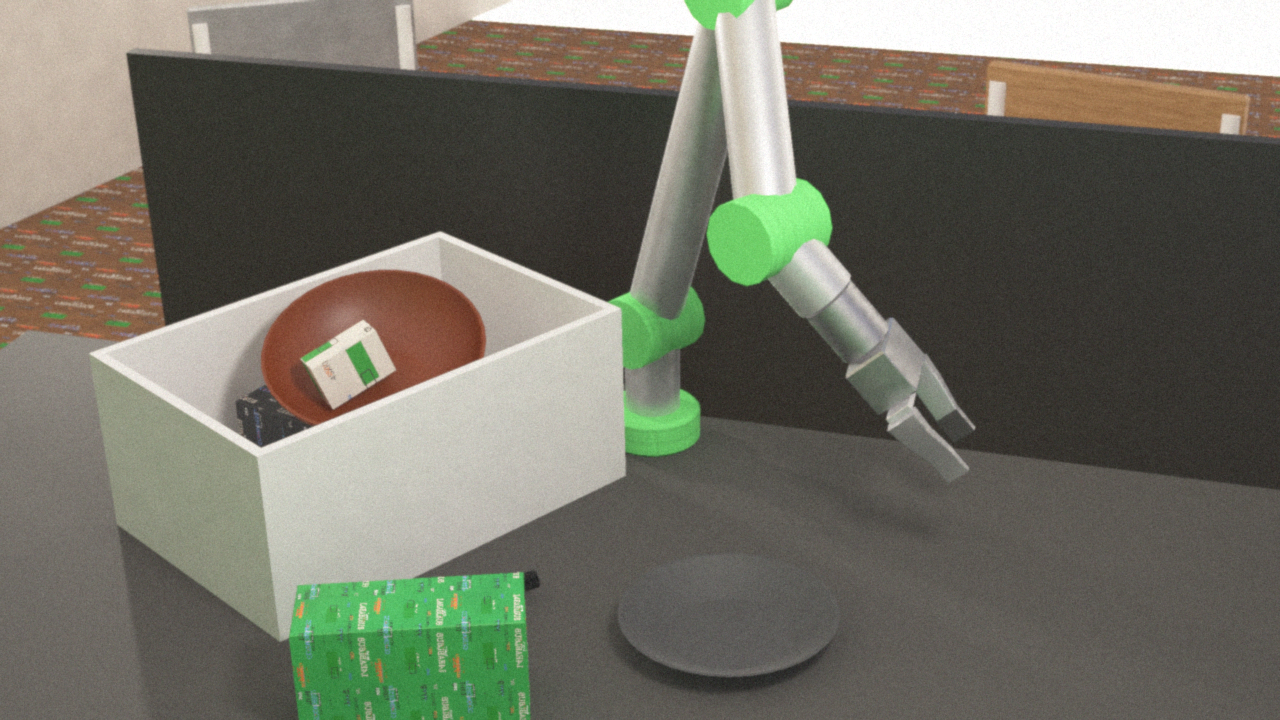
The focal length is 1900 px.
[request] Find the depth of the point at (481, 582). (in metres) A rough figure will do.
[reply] 1.4
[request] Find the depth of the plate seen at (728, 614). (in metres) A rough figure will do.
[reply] 1.5
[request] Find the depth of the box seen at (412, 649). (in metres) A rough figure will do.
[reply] 1.4
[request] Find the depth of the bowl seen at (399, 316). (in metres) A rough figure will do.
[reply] 1.7
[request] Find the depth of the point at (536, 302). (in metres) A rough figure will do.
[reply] 1.8
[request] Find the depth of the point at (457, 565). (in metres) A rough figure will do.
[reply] 1.6
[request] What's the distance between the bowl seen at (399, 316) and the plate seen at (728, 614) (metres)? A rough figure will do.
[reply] 0.4
